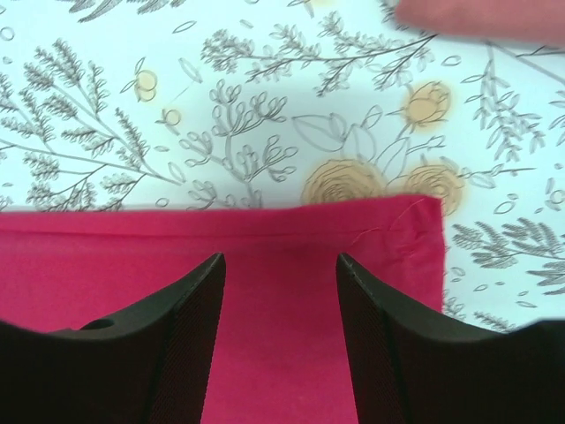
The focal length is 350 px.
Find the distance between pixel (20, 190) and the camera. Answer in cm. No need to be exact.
18 cm

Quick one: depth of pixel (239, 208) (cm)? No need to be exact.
17 cm

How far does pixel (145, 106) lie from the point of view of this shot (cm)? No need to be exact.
16 cm

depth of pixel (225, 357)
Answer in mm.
182 mm

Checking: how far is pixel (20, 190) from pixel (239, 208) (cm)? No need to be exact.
11 cm

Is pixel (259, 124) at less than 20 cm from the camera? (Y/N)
Y

